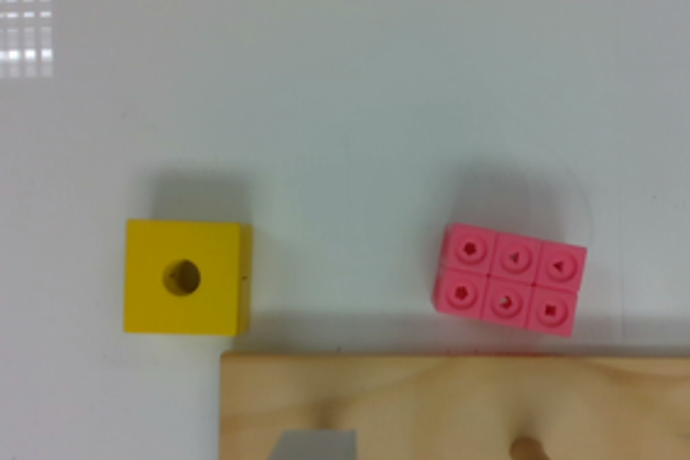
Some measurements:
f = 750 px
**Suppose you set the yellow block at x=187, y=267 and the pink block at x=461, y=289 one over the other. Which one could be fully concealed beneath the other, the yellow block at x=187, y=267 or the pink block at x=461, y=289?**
The pink block

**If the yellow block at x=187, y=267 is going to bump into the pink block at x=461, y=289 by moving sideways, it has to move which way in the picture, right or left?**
Right

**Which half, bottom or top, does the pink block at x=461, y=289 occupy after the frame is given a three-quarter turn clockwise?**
Top

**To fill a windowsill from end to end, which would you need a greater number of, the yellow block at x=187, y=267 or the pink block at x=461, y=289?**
The pink block

